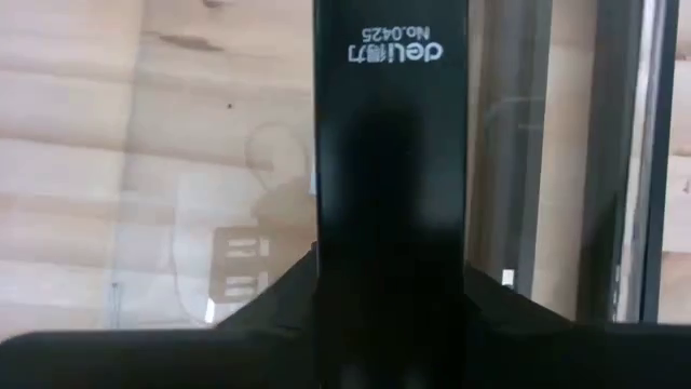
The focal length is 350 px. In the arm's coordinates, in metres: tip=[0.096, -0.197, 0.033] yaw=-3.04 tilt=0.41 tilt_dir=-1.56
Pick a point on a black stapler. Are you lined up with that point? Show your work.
Black stapler: at (391, 162)
Going straight down, the gripper lands at: (376, 255)
Gap right in the picture ≈ -0.003 m
Gap up in the picture ≈ 0.023 m
Picture right, in the arm's axes = (cos(yaw), sin(yaw)) = (cos(-3.04), sin(-3.04)) = (-0.995, -0.101)
Picture up, in the arm's axes = (-sin(yaw), cos(yaw)) = (0.101, -0.995)
Move = gap right × picture right + gap up × picture up = -0.003 × (-0.995, -0.101) + 0.023 × (0.101, -0.995) = (0.005, -0.023) m
Target = tip + move = (0.096, -0.197) + (0.005, -0.023) = (0.101, -0.220) m
Length of the move = √(0.005² + (-0.023)²) = 0.024 m
Lined up (within 0.02 m)? 0.024 ≥ 0.02, so no
